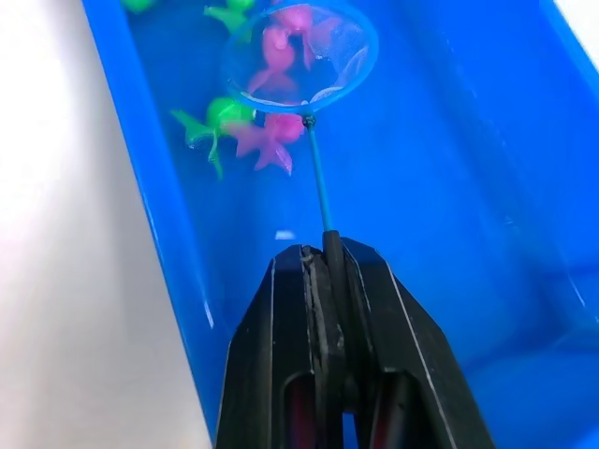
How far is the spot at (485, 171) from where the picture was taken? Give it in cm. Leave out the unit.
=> 19.4
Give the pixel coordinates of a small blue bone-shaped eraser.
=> Can't see any small blue bone-shaped eraser
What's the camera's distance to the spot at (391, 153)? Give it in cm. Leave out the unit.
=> 18.6
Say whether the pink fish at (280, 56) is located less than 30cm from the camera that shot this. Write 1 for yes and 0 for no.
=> 1
